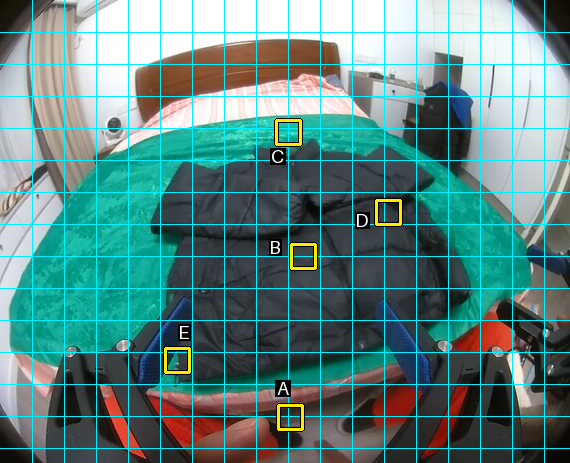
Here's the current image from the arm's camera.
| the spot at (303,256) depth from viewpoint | 33.0 cm. |
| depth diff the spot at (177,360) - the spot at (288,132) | -65.7 cm. |
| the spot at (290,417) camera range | 53.7 cm. |
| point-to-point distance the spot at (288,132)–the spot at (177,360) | 93.3 cm. |
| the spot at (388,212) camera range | 38.4 cm. |
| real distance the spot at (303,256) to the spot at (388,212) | 19.5 cm. |
